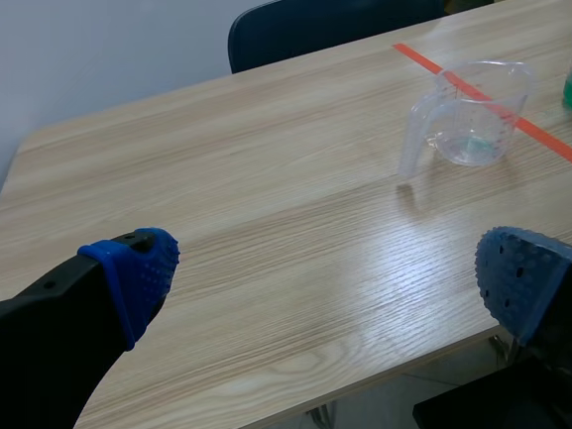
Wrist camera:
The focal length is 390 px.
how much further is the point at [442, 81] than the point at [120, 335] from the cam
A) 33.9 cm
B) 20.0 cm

A

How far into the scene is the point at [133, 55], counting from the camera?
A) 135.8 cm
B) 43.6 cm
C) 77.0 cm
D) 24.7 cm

C

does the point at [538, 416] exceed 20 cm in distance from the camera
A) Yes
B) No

A

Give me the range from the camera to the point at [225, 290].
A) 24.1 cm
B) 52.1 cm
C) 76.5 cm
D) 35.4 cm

D

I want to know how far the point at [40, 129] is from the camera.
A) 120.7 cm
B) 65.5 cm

B

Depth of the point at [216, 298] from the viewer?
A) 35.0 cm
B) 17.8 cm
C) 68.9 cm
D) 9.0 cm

A

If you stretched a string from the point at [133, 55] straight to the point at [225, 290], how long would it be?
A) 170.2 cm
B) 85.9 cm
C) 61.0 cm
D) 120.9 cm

C

